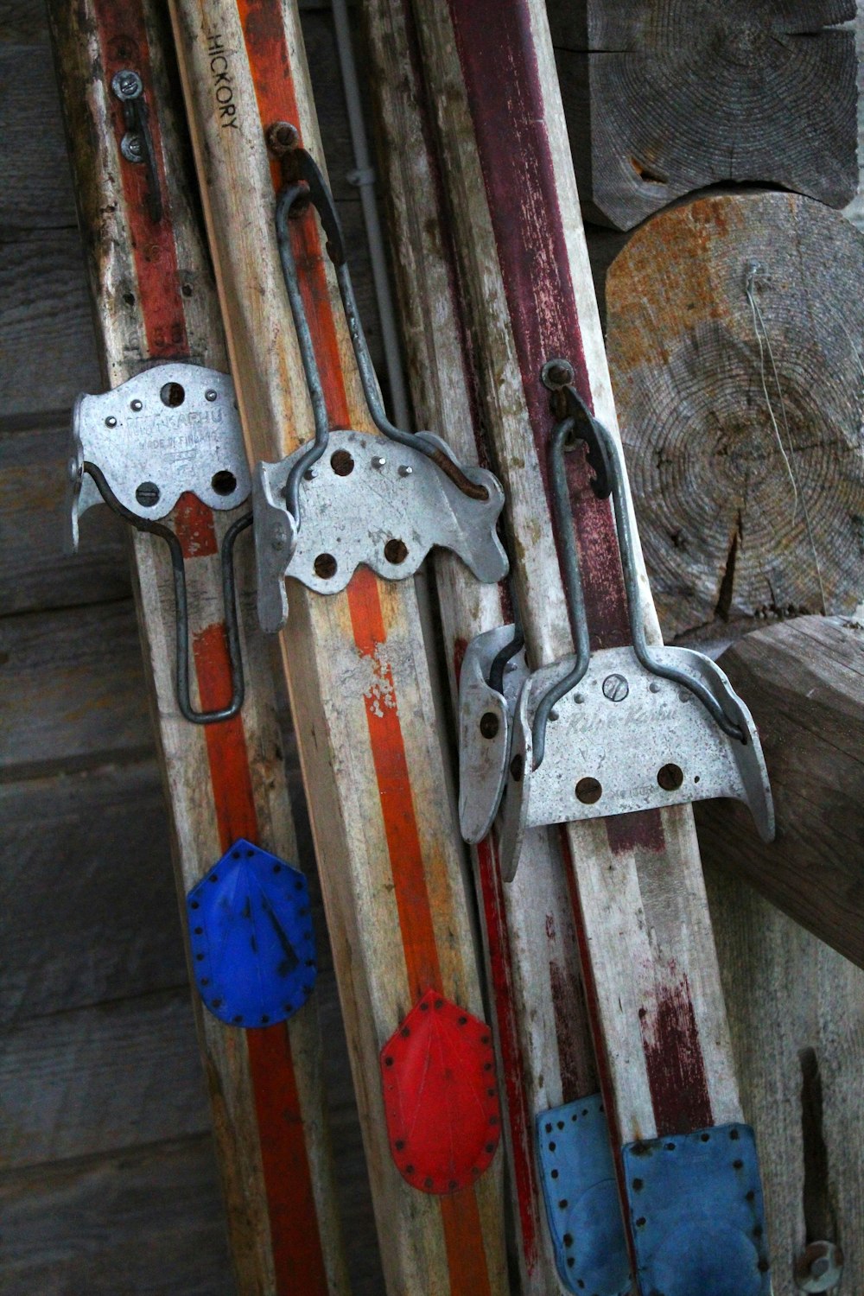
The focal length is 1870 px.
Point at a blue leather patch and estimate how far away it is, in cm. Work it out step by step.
Pixel: (251, 937)
Edge pixels: (241, 837), (258, 1026)
Span in pixels = sqrt((258 - 241)^2 + (1026 - 837)^2) = 190 px
True span: about 8.7 cm
Depth = focal length * true span / span in pixels = 1870 * 8.7 / 190 = 85.6 cm
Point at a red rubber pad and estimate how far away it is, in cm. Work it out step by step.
Pixel: (441, 1096)
Edge pixels: (433, 990), (446, 1192)
Span in pixels = sqrt((446 - 433)^2 + (1192 - 990)^2) = 202 px
True span: about 8.8 cm
Depth = focal length * true span / span in pixels = 1870 * 8.8 / 202 = 81.5 cm
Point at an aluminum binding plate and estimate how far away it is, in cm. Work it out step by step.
Pixel: (367, 517)
Edge pixels: (256, 536), (501, 497)
Span in pixels = sqrt((501 - 256)^2 + (536 - 497)^2) = 248 px
True span: about 10.8 cm
Depth = focal length * true span / span in pixels = 1870 * 10.8 / 248 = 81.4 cm
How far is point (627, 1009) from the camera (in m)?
0.79
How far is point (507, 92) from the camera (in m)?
0.80
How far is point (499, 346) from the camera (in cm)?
80.6
